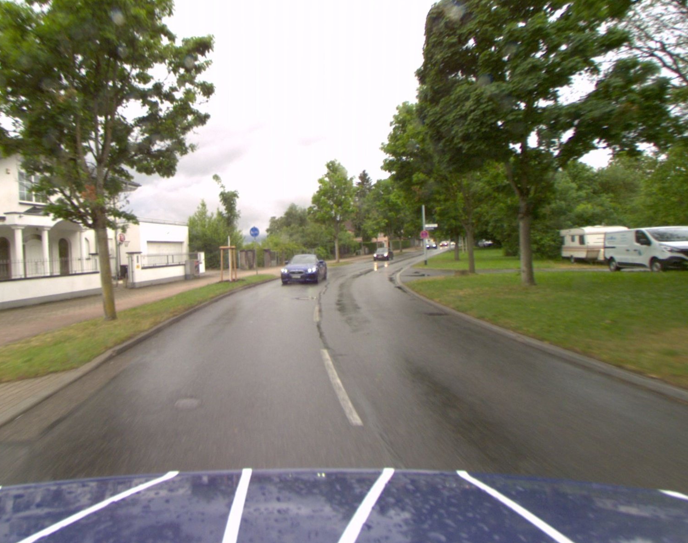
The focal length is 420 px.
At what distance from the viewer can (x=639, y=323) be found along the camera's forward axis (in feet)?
28.9

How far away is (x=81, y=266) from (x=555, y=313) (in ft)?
72.1

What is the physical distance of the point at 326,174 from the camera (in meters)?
44.7

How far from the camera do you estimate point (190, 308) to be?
1124cm

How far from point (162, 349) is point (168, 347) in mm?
201

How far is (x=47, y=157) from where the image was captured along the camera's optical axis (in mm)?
7750

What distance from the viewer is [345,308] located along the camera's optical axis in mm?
12333

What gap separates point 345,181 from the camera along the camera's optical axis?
42.1 meters

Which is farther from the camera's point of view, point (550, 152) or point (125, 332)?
point (550, 152)

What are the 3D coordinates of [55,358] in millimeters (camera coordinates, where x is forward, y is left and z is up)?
(5882, 4598, -1413)

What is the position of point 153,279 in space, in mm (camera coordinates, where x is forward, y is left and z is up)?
(19818, 9777, -450)

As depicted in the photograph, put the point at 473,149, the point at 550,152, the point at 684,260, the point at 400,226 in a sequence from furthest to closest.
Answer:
the point at 400,226
the point at 684,260
the point at 550,152
the point at 473,149

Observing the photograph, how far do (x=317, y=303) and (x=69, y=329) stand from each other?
7.21 m

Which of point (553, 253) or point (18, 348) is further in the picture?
point (553, 253)

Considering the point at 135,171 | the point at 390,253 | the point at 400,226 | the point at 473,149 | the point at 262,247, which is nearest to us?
the point at 135,171

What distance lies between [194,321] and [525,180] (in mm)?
10715

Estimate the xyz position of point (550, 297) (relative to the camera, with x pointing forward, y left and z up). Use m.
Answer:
(12.69, -5.18, -0.67)

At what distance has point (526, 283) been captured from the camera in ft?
47.2

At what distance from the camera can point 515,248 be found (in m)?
44.9

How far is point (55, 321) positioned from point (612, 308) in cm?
1342

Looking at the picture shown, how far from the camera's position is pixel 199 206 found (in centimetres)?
3291

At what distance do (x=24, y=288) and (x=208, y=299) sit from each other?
6.50 meters
